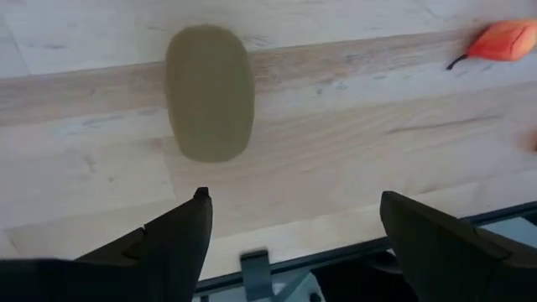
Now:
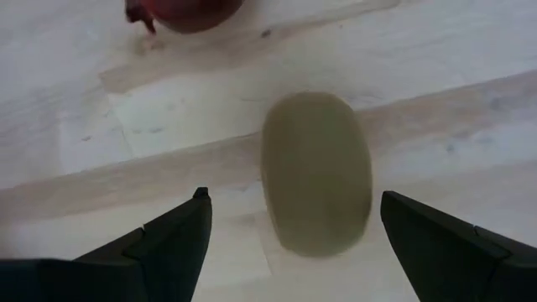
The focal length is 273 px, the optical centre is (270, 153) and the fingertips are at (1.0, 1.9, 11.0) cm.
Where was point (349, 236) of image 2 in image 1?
[238, 147]
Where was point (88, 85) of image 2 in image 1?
out of view
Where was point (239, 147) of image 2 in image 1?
[143, 73]
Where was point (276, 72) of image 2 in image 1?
[177, 4]
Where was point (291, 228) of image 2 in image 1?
[192, 139]
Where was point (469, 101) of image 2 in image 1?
[333, 54]
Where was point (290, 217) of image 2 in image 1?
[192, 130]
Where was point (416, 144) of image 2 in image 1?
[293, 86]
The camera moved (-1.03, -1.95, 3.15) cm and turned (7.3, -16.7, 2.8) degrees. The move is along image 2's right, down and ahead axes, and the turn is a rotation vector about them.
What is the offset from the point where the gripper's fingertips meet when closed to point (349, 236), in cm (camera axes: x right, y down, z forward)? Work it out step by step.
Same point in image 1: (238, 147)
Lens distortion: small
Corrected for the turn = (238, 147) rotated by (-7.3, 16.7, -2.8) degrees = (319, 182)
Parallax in y = 182 - 236 = -54 px
Pixels from centre = 182 - 153 = 29 px
Depth = (focal length × move down - pixels from centre × move ahead) / parallax = (273 × (-1.95) - 29 × 3.15) / (-54) = (-532.35 - 91.35) / (-54) = -623.7 / (-54) = 11.6 cm
Right of the camera = (x - centre x) × depth / focal length = (349 - 270) × 11.6 / 273 = 3.4 cm
Down from the camera = (y - centre y) × depth / focal length = (236 - 153) × 11.6 / 273 = 3.5 cm
From the fingertips = (right, down, depth) - fingertips = (3.4, 3.5, 11.6) - (1.0, 1.9, 11.0) = (2.4, 1.6, 0.6) cm
Between the fingers? maybe
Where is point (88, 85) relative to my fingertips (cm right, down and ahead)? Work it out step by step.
Same point in image 1: out of view, so can't triangulate
Estimated depth ≈ 14.3 cm
Right of the camera ≈ -9.7 cm
Down from the camera ≈ -3.6 cm
From the fingertips = (right, down, depth) - fingertips = (-9.7, -3.6, 14.3) - (1.0, 1.9, 11.0) = (-10.7, -5.5, 3.3) cm
Between the fingers? no
